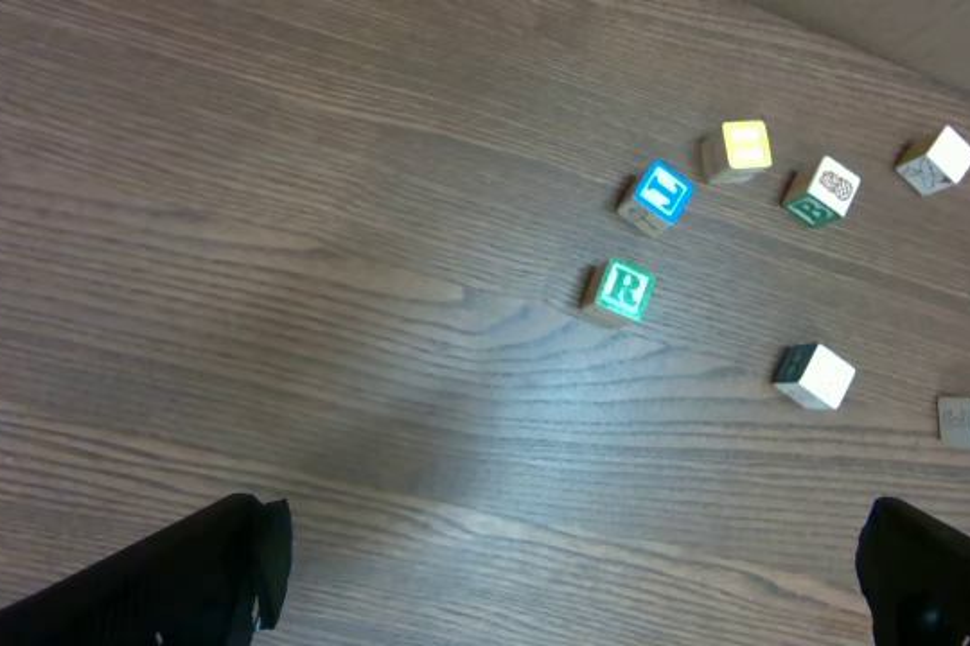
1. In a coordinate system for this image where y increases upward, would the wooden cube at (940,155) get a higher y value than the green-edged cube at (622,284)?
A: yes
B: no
A: yes
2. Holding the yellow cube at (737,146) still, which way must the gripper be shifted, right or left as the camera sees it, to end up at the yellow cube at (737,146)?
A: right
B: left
A: right
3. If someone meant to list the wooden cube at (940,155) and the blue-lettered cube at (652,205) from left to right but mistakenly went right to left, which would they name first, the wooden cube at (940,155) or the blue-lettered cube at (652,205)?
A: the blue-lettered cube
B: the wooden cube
B: the wooden cube
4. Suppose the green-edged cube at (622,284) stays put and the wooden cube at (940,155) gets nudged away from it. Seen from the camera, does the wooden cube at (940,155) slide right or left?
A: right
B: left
A: right
